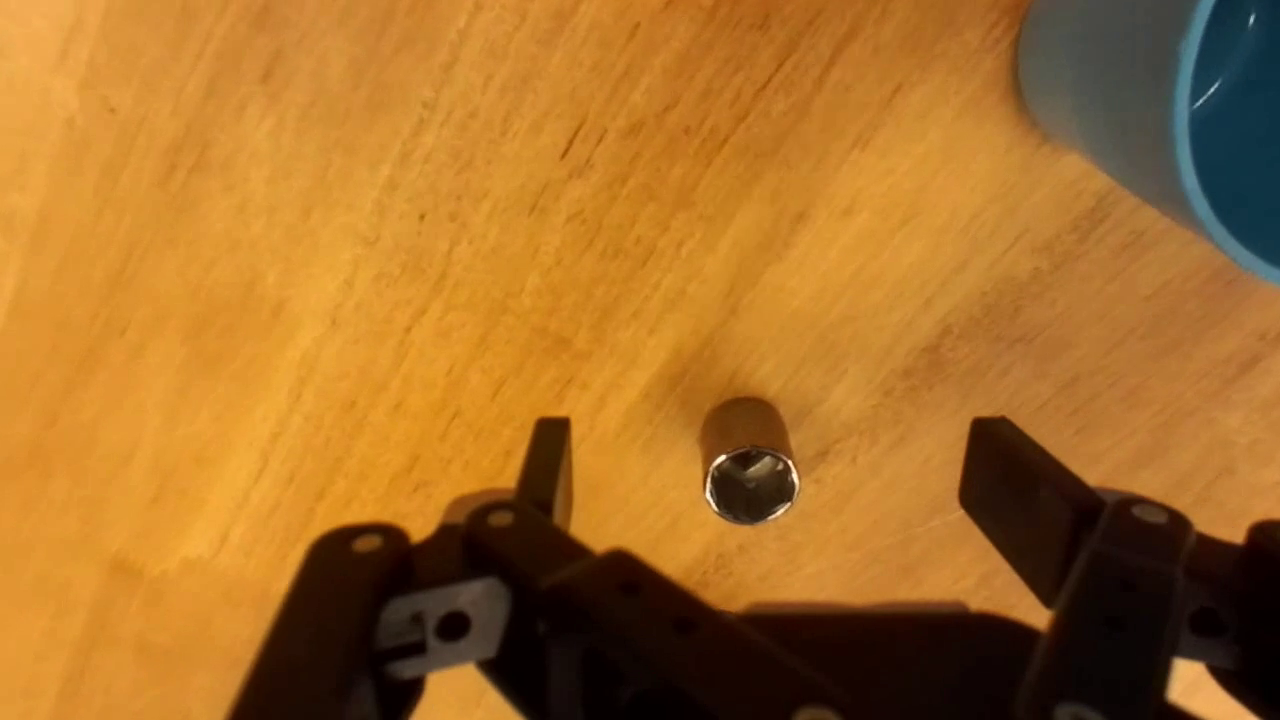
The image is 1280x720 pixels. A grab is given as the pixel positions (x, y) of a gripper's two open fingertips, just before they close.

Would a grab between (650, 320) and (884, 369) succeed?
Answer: No

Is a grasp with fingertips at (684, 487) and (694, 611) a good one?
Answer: No

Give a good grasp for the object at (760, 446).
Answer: [[669, 457], [825, 436]]

